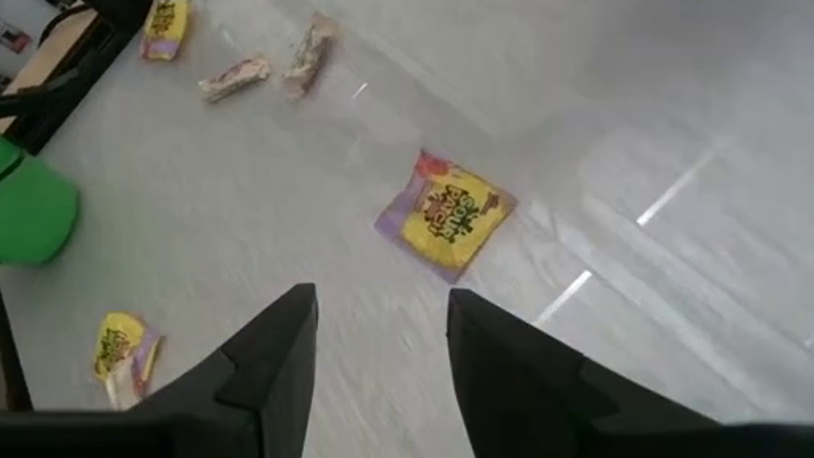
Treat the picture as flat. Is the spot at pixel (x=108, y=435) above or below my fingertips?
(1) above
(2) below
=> 2
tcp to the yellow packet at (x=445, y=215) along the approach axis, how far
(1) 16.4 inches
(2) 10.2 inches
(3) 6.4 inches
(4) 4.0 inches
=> 2
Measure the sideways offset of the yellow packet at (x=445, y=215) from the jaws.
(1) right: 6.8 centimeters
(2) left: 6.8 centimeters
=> 1
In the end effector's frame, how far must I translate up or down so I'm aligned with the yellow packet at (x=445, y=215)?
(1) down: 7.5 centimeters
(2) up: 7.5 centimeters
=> 1
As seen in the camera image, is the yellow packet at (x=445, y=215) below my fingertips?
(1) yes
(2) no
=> 2
